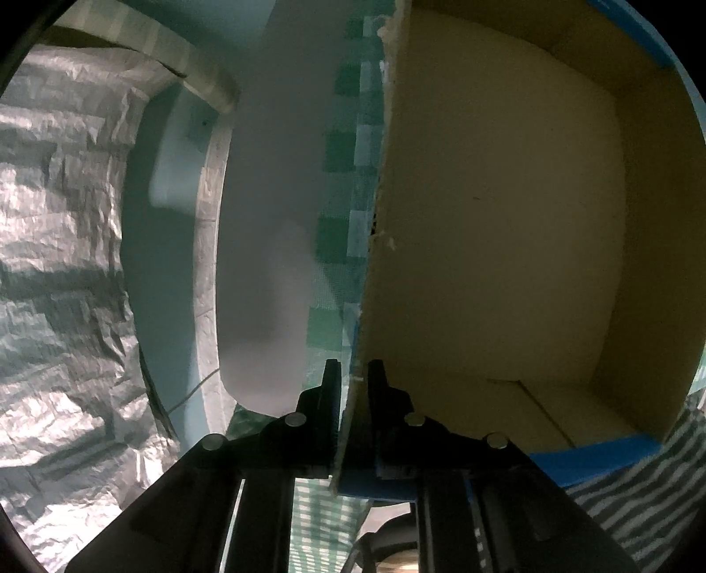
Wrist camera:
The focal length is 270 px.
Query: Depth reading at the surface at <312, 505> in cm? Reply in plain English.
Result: Its depth is about 62.7 cm.
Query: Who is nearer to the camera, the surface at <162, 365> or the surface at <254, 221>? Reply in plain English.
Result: That's the surface at <254, 221>.
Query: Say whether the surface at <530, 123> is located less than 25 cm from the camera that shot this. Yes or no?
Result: yes
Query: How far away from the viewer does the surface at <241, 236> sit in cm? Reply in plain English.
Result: Somewhere near 17.3 cm.
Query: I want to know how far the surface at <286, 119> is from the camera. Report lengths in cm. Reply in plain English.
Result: Roughly 15.5 cm from the viewpoint.
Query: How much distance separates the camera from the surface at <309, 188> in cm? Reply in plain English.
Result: Roughly 16.4 cm.
